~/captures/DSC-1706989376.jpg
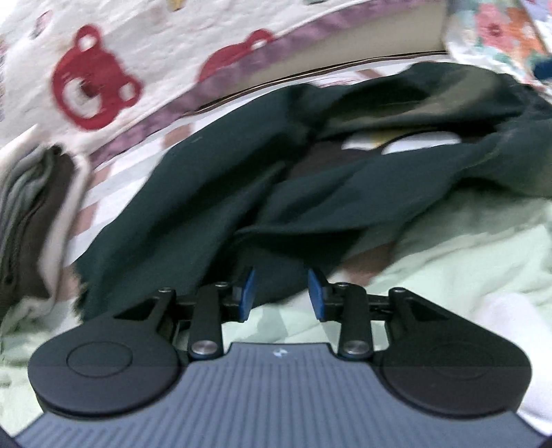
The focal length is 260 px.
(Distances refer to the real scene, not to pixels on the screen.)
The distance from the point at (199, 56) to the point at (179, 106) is 5 in.
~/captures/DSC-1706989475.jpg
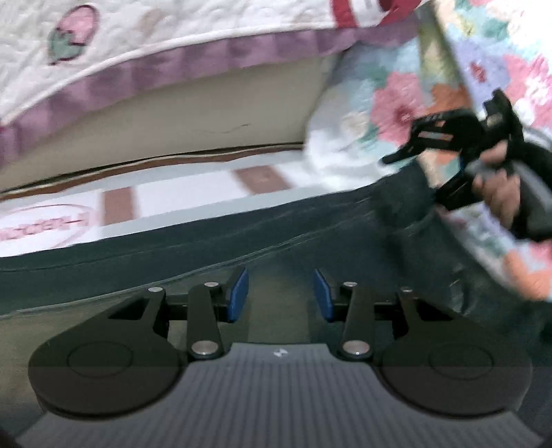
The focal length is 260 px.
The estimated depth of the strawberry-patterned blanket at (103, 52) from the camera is 8 in.
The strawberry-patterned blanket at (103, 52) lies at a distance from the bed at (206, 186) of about 9 in.
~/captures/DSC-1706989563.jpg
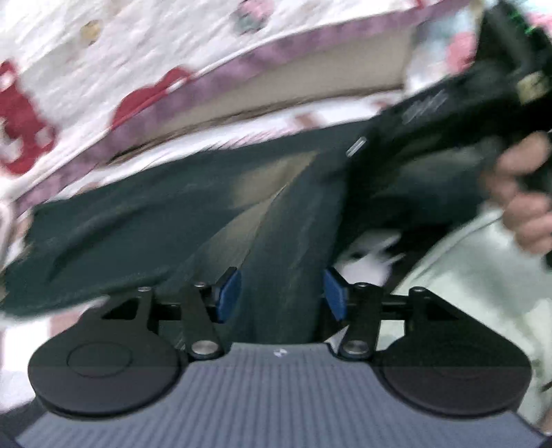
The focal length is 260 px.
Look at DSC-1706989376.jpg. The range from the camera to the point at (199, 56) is 17 in.
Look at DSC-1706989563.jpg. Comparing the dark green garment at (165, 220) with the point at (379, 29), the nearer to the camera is the dark green garment at (165, 220).
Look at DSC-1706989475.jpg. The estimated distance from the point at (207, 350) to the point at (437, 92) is 22 in.
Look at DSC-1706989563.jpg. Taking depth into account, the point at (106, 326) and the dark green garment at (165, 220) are 10 in apart.
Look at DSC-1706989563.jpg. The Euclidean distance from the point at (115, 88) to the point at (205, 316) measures 18 in.
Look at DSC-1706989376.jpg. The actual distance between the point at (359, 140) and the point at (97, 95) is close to 21 in.
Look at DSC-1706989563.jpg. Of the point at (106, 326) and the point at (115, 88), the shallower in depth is the point at (106, 326).
